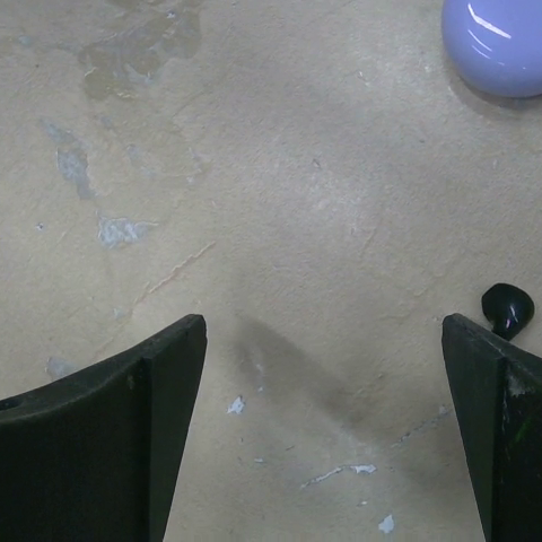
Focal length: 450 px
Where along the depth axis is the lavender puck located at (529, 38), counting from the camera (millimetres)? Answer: Roughly 126 millimetres.
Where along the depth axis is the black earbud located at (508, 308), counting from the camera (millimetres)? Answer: Roughly 140 millimetres.
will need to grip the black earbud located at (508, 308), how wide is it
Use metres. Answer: Somewhere near 0.016 metres.
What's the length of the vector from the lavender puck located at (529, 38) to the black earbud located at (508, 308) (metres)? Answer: Close to 0.080 metres.
